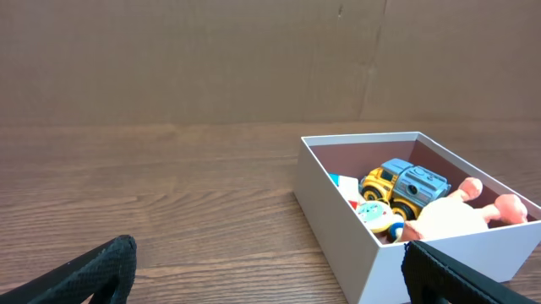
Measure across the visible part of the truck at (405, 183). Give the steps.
Physical size ≈ 6.4 cm
Endpoints: (392, 209), (415, 165)
Size in pixels = √((415 - 392)² + (209 - 165)²) = 50 px
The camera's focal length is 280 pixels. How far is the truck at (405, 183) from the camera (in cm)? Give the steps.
Depth = focal length · physical size / size in pixels = 280 · 6.4 / 50 = 35.8 cm
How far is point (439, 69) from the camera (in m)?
0.654
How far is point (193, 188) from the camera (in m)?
0.398
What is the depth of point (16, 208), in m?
0.339
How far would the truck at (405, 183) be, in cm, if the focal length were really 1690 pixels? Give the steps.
Depth = focal length · physical size / size in pixels = 1690 · 6.4 / 50 = 216.3 cm
